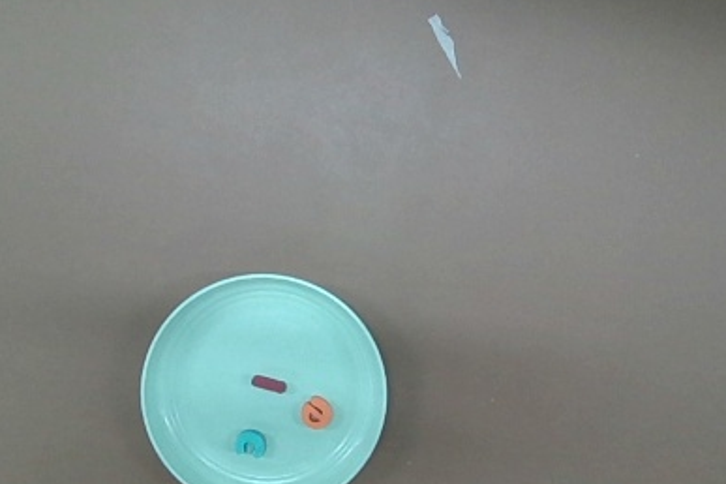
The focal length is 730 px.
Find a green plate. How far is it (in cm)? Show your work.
Position in the image: (272, 325)
Edges: (141, 393), (385, 393)
Size in pixels = 385 - 141 = 244 px
Real size ≈ 19.7 cm
Distance = focal length * real size / size in pixels = 730 * 19.7 / 244 = 58.9 cm
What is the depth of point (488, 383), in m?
0.611
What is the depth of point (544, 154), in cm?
59.7
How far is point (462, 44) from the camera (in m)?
0.588
